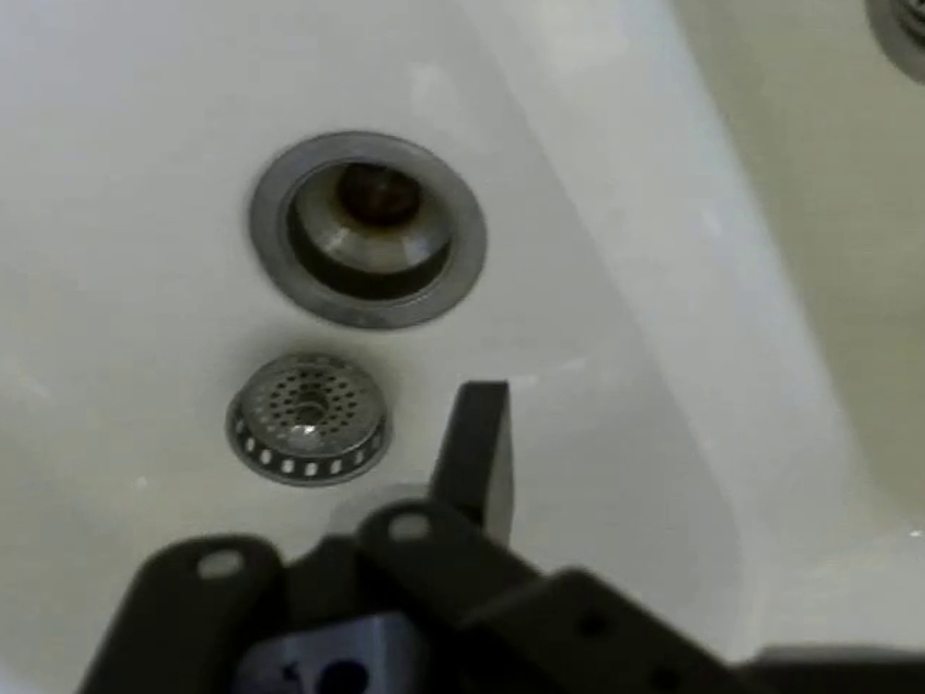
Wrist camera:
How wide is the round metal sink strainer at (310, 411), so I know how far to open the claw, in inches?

3.3 in

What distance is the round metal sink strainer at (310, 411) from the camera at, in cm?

56.3 cm

